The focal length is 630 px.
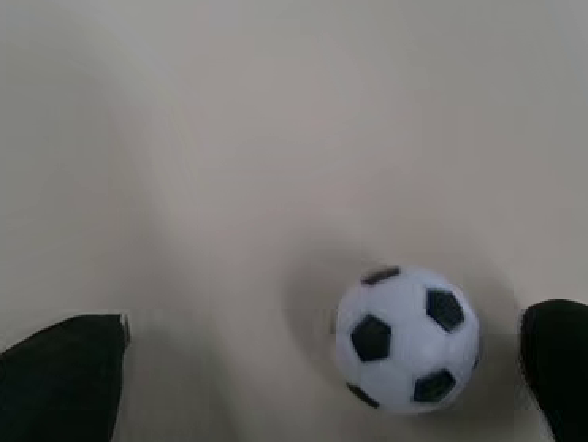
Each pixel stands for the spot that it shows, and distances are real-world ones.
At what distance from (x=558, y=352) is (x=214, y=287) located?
2.15 inches

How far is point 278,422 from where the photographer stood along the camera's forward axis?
0.097m

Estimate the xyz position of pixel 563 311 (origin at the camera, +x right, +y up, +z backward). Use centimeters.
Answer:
(3.7, -1.3, -8.5)

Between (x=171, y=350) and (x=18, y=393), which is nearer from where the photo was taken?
(x=18, y=393)

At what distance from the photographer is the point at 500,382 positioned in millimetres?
99

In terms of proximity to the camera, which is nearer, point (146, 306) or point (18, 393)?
point (18, 393)

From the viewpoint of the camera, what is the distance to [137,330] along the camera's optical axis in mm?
102

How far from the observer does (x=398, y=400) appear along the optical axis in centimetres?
8.8

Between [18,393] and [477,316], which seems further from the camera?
[477,316]

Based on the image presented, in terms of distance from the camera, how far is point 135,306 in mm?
104

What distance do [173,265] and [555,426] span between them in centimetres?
6.4

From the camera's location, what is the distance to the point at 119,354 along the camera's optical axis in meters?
0.084

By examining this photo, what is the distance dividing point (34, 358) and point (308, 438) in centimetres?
4.4

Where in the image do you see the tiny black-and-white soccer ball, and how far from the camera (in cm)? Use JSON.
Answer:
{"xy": [406, 339], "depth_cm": 8.6}

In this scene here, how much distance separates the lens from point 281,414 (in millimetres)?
97

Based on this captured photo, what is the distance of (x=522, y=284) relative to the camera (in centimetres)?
10.5

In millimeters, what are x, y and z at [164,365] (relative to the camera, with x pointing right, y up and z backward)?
(-21, -23, -100)
